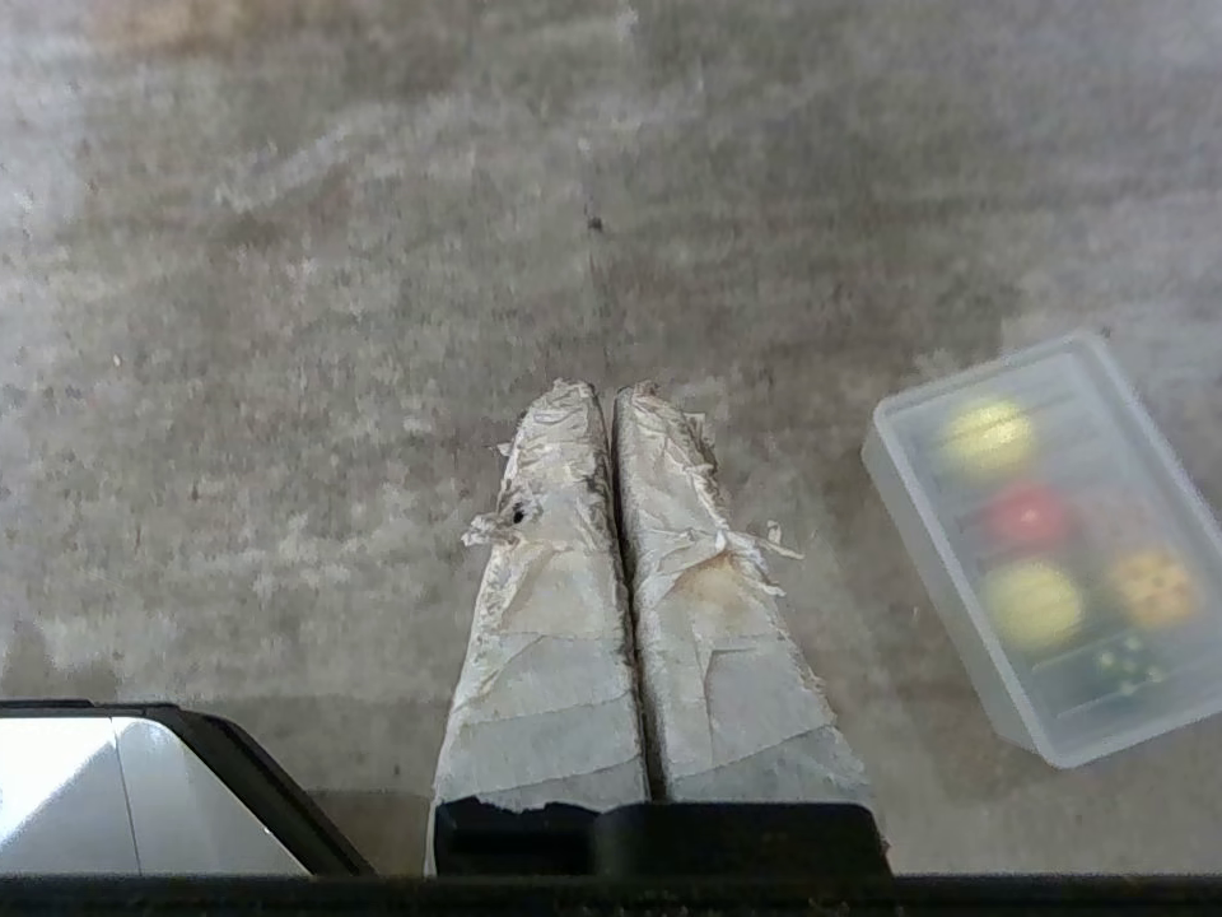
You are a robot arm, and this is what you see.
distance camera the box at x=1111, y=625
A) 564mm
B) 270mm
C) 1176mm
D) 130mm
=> A)
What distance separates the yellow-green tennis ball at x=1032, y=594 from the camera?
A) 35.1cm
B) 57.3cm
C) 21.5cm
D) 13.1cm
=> B)
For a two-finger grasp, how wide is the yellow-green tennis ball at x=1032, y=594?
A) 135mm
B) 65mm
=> B)
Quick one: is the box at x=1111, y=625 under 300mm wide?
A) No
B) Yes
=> B)
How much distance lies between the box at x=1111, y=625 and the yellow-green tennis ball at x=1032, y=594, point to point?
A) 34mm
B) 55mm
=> B)
